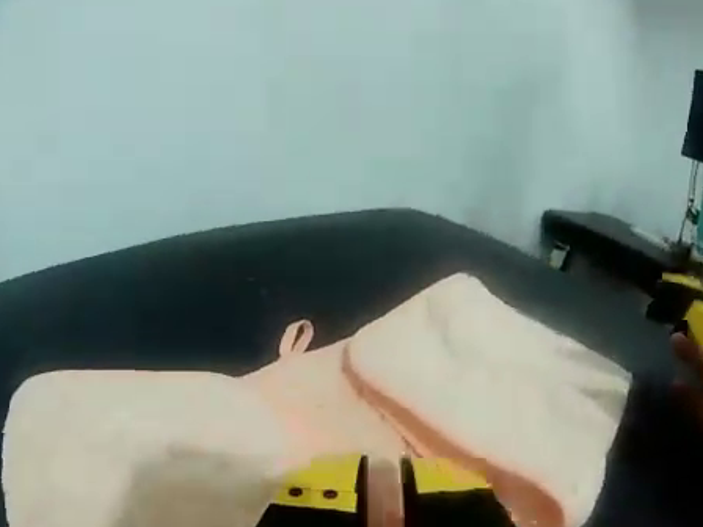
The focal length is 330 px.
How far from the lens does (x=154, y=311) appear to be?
0.24m

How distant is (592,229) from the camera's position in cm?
94.6

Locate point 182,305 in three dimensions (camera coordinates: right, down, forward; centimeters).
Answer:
(-14.3, 3.0, 25.3)

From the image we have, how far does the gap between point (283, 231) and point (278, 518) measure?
0.40 meters

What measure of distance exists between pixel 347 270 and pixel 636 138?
1.96 meters

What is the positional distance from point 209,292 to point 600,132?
1529 mm

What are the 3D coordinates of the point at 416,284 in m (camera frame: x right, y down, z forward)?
(0.065, 0.021, 0.328)

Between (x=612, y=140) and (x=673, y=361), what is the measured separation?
1.50 meters

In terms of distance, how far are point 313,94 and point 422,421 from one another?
0.46 metres

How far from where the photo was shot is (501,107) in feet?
2.24

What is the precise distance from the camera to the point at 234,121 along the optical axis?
0.40 metres

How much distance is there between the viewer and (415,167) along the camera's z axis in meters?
0.62

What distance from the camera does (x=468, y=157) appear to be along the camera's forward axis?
0.69m

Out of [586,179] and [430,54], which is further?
[586,179]

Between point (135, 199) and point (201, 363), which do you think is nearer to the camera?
point (201, 363)

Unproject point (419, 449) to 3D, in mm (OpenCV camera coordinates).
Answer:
(31, 89, 140)

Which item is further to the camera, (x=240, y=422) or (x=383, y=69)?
(x=383, y=69)

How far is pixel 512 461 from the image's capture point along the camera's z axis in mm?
114

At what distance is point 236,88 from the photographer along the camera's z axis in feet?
1.25

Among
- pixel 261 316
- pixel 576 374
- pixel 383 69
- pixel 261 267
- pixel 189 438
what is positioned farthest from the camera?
pixel 383 69

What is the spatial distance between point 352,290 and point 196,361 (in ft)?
0.51

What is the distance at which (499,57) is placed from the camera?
61.4cm

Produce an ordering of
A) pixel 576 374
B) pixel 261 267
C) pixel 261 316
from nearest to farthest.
pixel 576 374, pixel 261 316, pixel 261 267
